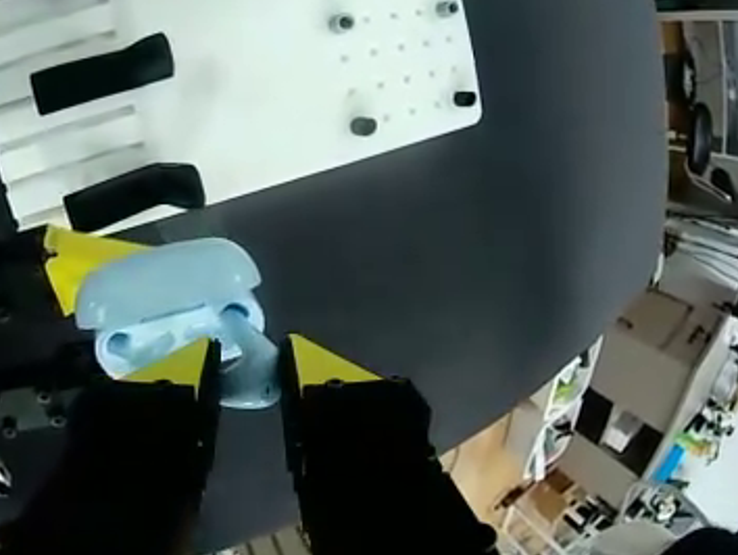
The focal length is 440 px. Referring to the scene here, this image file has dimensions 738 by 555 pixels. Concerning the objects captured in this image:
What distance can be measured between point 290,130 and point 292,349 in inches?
6.25

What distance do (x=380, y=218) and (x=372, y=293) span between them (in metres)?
0.053

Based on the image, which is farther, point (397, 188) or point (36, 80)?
point (397, 188)

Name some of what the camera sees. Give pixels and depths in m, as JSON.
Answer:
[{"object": "small pale earbud", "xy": [247, 376], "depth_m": 0.100}]

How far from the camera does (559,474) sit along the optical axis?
2.055m

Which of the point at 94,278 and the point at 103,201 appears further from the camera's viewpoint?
the point at 103,201

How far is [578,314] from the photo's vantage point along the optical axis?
47.0cm

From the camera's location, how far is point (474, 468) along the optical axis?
1766mm

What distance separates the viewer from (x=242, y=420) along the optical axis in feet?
0.957

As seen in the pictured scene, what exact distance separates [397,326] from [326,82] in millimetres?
180

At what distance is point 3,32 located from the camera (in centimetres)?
13.0

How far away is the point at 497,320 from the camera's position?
387mm

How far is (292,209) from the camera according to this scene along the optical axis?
0.249 m

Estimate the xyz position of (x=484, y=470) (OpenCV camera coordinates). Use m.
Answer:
(0.557, 0.886, 1.832)

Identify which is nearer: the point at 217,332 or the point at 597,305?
the point at 217,332

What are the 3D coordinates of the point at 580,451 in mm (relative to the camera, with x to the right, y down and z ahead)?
(1049, 875, 1845)

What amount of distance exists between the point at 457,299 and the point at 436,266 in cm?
4.2

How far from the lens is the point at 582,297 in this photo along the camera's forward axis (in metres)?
0.462
